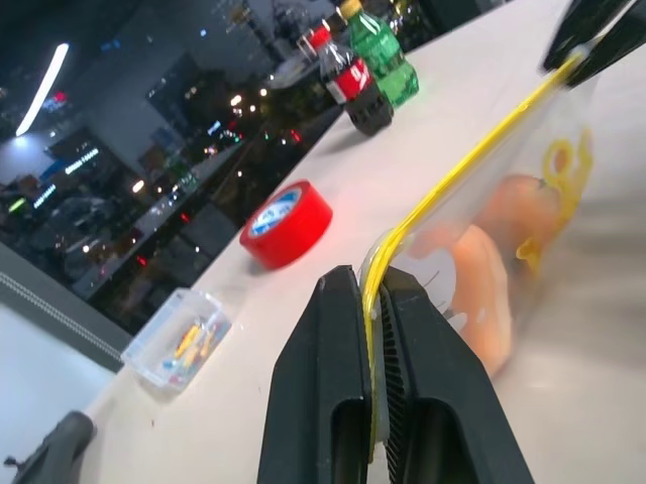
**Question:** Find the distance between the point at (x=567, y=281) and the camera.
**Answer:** I'd say 8 inches.

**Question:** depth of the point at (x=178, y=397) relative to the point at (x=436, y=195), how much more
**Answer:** That's about 11 inches.

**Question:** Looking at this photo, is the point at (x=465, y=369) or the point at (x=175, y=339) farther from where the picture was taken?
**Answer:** It would be the point at (x=175, y=339).

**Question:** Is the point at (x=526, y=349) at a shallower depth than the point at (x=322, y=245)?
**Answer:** yes

